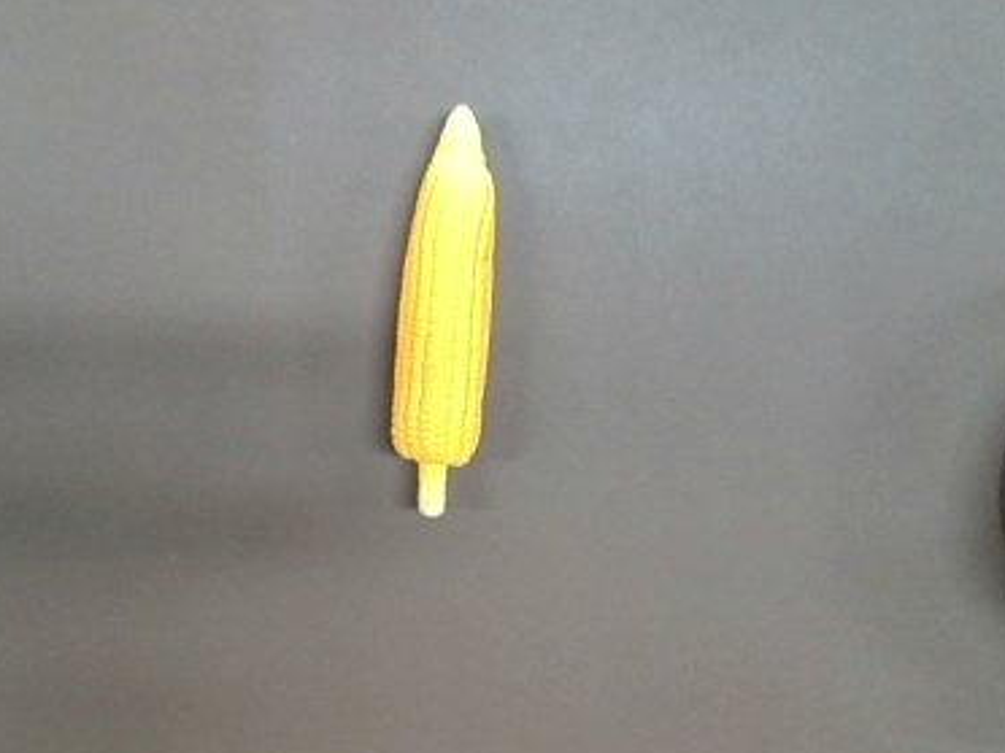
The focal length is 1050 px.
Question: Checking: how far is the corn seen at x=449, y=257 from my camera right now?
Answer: about 51.2 centimetres

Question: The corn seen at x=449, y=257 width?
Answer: about 4.4 centimetres

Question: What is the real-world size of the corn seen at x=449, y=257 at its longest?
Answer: about 21.0 centimetres

